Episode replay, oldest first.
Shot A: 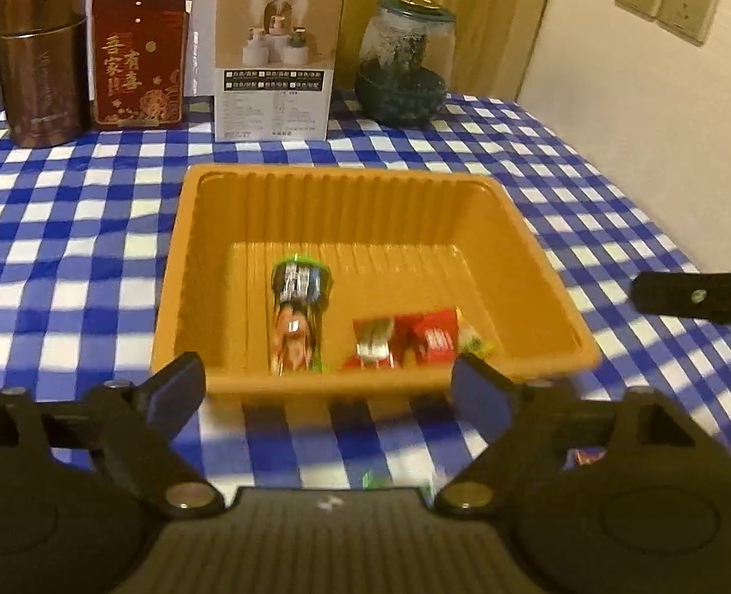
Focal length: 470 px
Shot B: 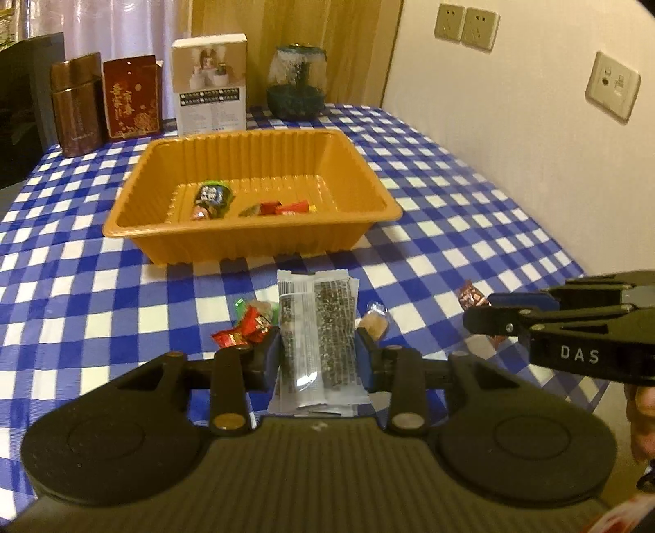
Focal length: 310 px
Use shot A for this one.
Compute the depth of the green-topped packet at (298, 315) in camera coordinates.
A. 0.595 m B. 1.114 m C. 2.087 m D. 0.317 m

D

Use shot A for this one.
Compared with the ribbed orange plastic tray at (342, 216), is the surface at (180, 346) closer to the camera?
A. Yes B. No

A

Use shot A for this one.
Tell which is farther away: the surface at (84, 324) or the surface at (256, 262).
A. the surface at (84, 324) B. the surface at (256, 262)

B

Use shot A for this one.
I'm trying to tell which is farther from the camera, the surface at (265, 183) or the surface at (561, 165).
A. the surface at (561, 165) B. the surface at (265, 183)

A

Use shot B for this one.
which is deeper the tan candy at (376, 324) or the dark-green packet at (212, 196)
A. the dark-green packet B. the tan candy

A

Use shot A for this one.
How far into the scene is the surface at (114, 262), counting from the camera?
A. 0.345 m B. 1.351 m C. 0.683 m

A

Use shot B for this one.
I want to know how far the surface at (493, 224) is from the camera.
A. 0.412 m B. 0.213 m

A

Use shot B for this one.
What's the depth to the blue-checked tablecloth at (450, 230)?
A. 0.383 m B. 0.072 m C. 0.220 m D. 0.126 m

A

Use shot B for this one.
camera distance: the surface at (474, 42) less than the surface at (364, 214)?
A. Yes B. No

B

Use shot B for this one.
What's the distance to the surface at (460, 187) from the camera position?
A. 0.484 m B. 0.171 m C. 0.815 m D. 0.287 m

A

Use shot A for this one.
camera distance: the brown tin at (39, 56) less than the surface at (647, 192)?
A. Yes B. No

A

